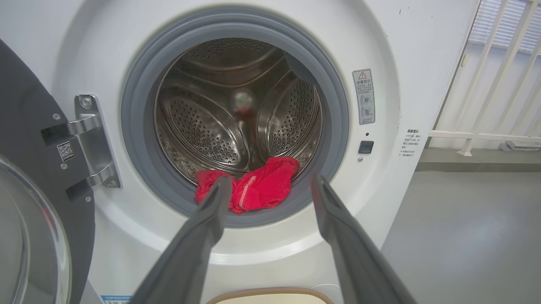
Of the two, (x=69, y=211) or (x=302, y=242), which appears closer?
(x=69, y=211)

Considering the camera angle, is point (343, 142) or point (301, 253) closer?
point (343, 142)

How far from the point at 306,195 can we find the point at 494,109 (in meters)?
1.801

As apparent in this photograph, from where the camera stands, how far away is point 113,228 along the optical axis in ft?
1.067

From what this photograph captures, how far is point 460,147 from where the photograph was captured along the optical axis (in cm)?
150.9

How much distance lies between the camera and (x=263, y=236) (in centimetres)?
39.7

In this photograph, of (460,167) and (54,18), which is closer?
(54,18)

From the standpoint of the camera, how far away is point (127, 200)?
326 mm

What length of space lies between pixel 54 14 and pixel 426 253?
3.567ft

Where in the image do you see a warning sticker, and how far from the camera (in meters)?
(363, 96), 0.297 meters

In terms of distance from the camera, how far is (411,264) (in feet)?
2.254

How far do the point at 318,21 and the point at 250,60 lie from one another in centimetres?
36.3

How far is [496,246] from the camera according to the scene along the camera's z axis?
2.533 ft

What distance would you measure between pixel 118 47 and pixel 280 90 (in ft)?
1.427

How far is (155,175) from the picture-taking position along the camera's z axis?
12.31 inches

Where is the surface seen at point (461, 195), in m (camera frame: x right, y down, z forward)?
(1.041, 0.181, 1.088)

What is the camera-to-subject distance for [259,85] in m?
0.604

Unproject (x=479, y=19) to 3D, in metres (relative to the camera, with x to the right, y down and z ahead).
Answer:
(1.196, -0.824, 1.089)

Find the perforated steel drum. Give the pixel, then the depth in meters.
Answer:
[203,127], 0.659 meters
